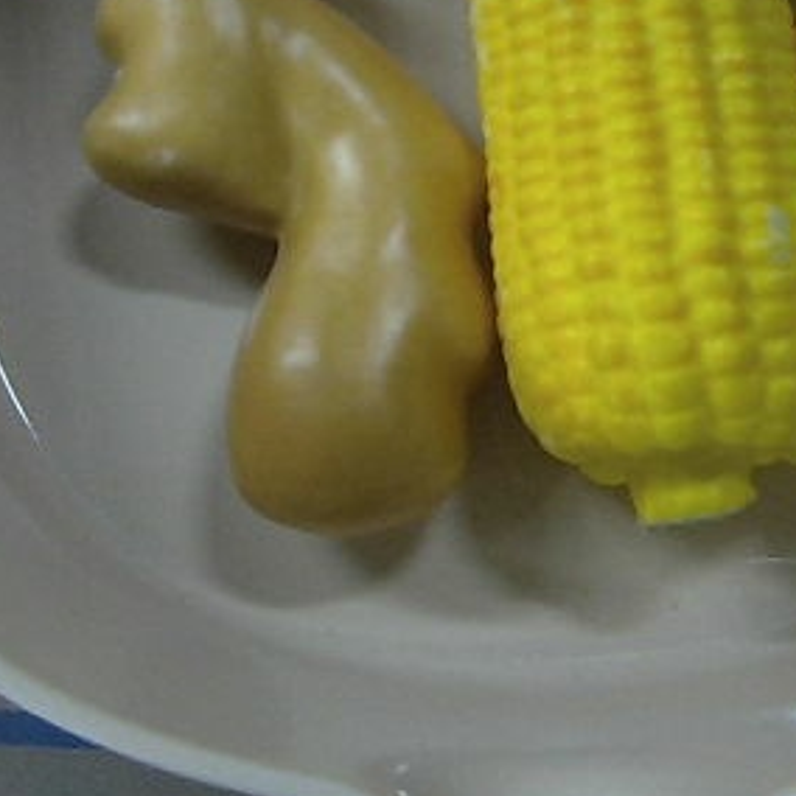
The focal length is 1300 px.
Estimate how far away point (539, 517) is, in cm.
19.9
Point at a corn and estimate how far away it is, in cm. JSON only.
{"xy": [660, 214], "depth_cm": 17.5}
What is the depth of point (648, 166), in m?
0.18
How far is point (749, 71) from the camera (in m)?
0.18
